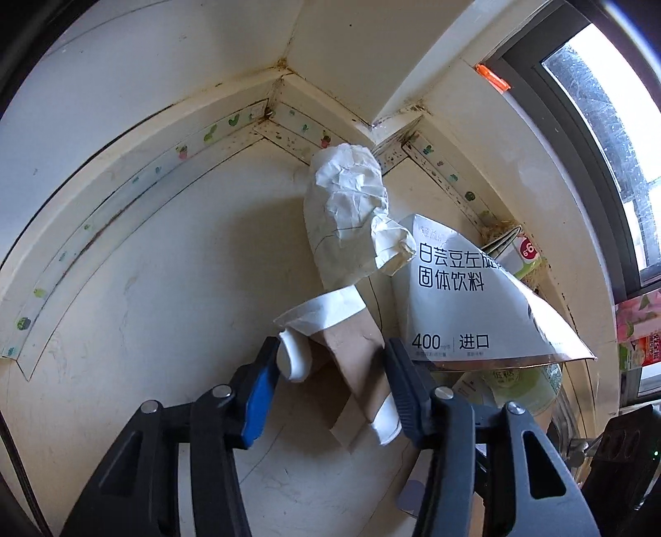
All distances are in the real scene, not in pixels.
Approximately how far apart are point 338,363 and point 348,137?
0.134 meters

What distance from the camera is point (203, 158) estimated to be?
5.37 inches

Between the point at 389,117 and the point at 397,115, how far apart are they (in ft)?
0.048

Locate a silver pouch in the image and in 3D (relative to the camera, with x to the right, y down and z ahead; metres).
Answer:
[467,298], at (0.075, 0.010, 0.126)

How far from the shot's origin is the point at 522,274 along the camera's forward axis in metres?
0.182

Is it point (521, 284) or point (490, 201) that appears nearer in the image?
point (521, 284)

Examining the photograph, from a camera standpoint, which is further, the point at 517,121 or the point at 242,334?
the point at 517,121

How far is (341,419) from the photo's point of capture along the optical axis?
0.394ft

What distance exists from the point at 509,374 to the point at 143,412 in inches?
7.60

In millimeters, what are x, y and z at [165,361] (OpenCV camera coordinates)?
(-79, 39, 99)

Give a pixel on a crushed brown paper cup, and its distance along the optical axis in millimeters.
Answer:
(351,355), 102 millimeters

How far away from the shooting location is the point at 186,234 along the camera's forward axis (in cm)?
12.1

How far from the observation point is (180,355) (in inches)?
4.08

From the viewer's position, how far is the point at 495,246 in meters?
0.195

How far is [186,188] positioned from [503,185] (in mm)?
273

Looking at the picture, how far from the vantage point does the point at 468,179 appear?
214 millimetres

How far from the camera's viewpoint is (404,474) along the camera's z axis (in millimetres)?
127

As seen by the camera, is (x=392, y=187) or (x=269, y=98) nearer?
(x=269, y=98)

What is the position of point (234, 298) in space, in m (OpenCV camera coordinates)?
(-0.048, 0.009, 0.123)

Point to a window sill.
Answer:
(488, 136)
